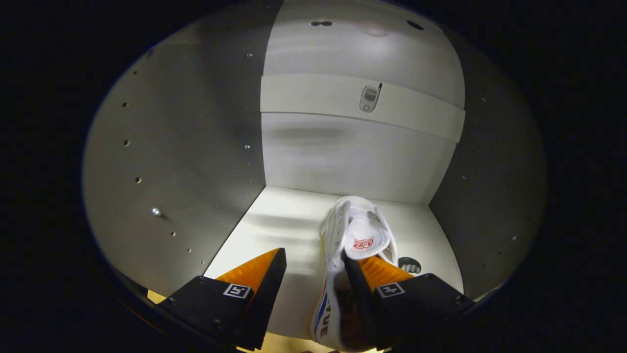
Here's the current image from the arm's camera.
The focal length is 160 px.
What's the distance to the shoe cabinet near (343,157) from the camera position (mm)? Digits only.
245

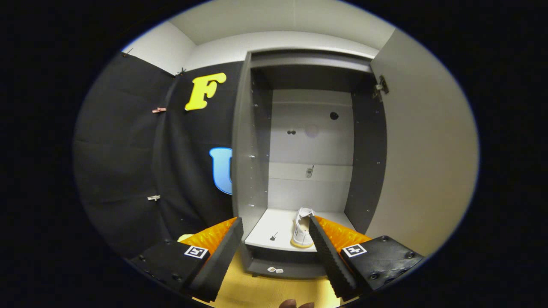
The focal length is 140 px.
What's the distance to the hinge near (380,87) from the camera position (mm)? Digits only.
246

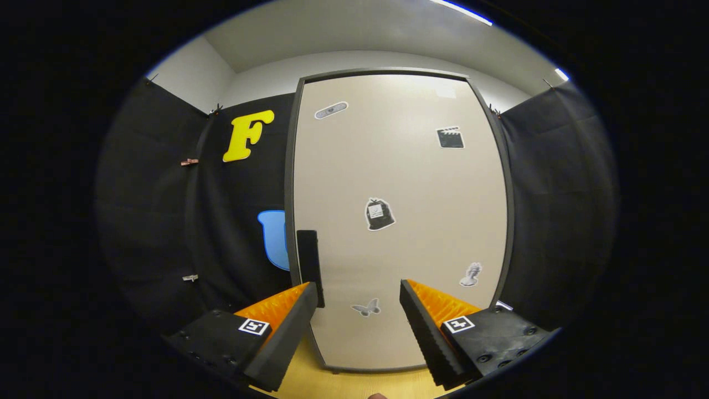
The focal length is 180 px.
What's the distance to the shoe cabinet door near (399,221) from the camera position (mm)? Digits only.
270

